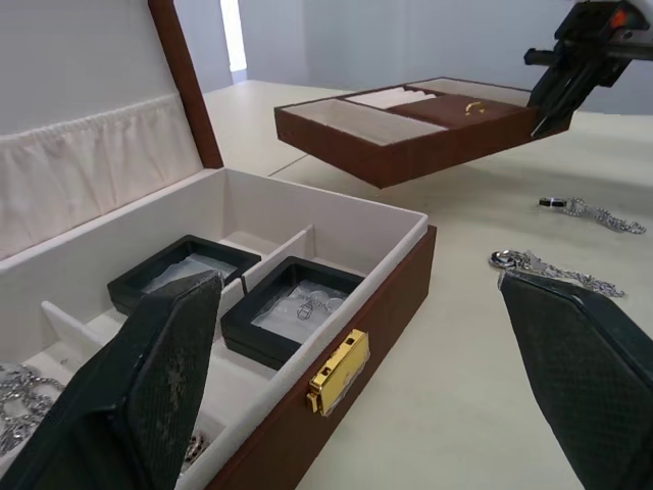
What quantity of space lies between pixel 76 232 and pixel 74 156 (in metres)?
0.05

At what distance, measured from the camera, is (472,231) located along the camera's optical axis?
1.043 ft

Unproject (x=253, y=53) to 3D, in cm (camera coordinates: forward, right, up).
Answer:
(104.8, -19.2, 49.7)

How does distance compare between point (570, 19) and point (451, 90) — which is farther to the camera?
point (451, 90)

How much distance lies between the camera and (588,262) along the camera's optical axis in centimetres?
27.6

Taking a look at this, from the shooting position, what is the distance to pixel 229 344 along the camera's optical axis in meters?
0.21

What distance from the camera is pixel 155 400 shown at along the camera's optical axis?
0.06m

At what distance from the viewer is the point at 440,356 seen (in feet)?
0.70

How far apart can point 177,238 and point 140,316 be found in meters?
0.22

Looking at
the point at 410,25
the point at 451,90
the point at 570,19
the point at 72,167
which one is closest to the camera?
the point at 72,167

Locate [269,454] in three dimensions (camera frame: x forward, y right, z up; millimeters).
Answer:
(130, -19, -69)

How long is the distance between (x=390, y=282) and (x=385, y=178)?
94 millimetres

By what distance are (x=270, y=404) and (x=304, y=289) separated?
0.12 m

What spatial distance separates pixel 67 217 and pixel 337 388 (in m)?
0.20

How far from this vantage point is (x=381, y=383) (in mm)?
199

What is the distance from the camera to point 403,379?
0.659 feet

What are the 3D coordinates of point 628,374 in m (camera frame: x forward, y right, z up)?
(0.060, 0.046, -0.020)

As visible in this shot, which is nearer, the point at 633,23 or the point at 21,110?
the point at 21,110

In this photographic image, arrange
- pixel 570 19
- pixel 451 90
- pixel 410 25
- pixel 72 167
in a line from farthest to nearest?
pixel 410 25
pixel 451 90
pixel 570 19
pixel 72 167

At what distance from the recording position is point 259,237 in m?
0.30

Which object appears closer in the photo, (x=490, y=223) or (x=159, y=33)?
(x=159, y=33)

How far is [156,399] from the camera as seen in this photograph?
0.07 meters

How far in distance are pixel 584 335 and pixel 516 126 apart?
0.933 feet
